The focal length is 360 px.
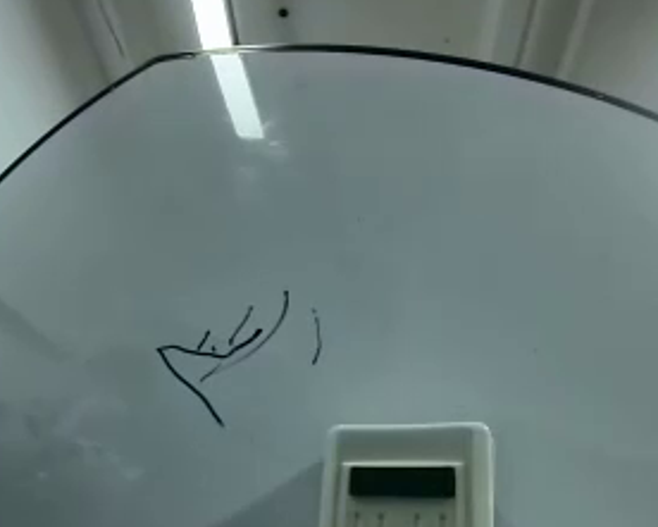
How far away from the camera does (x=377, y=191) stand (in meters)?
0.229

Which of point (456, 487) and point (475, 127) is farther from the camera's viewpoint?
point (475, 127)

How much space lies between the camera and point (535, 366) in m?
0.133

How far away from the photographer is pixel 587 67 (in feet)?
5.340

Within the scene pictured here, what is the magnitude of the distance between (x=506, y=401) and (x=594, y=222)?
14.2 centimetres

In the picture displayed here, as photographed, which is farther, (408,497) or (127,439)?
(127,439)

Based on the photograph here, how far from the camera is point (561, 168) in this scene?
0.758 feet

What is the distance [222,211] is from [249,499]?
175mm

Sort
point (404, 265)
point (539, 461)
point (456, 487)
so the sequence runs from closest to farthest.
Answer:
point (456, 487) < point (539, 461) < point (404, 265)

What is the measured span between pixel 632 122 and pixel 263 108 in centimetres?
35.5

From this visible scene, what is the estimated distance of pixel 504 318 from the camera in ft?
0.498

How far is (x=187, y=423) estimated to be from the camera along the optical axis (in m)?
0.144

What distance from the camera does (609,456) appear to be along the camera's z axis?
0.099 m

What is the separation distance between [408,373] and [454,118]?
235 millimetres

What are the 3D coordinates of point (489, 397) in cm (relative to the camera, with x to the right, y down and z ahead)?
(6.4, 5.2, 12.7)

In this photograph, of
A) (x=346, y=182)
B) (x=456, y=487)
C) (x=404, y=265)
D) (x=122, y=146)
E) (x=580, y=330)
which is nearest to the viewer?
(x=456, y=487)

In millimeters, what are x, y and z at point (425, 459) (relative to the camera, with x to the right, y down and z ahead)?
(25, 53, 85)

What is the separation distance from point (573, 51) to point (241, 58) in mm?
1855

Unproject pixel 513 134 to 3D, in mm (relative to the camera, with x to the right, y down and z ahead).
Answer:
(140, -110, 267)

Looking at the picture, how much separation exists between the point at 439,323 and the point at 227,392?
9.9cm

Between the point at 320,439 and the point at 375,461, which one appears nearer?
the point at 375,461

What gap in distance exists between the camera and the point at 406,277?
17.7 centimetres

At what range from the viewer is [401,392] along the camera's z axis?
0.136 meters
